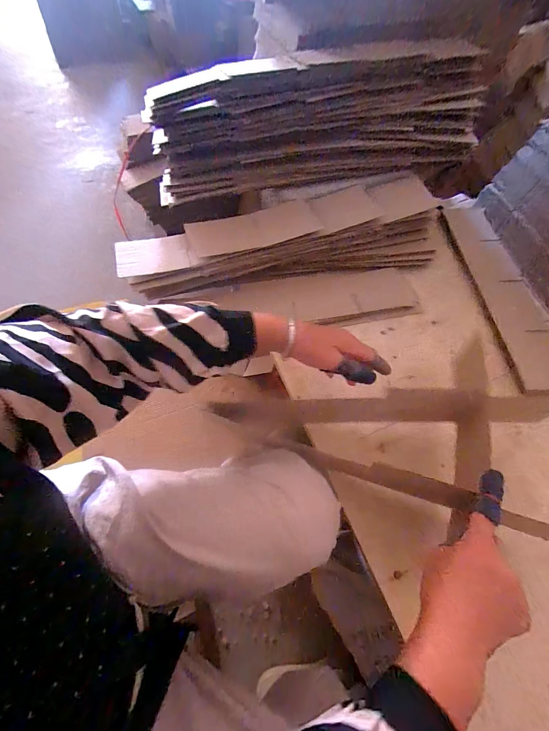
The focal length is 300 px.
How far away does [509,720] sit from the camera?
353mm

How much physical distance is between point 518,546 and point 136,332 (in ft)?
1.945

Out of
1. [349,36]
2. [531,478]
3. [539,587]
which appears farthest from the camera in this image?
[349,36]

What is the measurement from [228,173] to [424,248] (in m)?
0.448

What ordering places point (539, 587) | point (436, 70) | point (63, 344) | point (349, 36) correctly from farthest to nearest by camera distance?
point (436, 70) → point (349, 36) → point (539, 587) → point (63, 344)

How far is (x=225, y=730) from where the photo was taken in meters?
0.292

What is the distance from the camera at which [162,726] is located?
29.8 centimetres

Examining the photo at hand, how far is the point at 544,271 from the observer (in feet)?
2.113

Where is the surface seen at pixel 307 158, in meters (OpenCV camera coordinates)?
(0.066, -0.412, 0.603)

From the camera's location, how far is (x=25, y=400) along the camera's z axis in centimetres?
23.7

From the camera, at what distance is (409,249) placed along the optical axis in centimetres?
66.9

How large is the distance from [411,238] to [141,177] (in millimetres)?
808

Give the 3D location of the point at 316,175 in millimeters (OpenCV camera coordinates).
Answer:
(86, -389, 620)

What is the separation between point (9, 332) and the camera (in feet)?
0.825

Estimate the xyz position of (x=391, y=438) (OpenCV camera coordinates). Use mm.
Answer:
(189, 118, 492)

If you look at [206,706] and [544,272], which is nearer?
[206,706]

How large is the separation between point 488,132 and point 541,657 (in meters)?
1.305

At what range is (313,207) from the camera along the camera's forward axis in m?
0.625

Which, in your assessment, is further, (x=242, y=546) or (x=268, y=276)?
(x=268, y=276)

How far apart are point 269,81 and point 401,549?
0.753 metres

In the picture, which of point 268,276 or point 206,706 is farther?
point 268,276

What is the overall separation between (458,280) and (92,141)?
221.5cm

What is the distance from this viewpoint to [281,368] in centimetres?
53.4
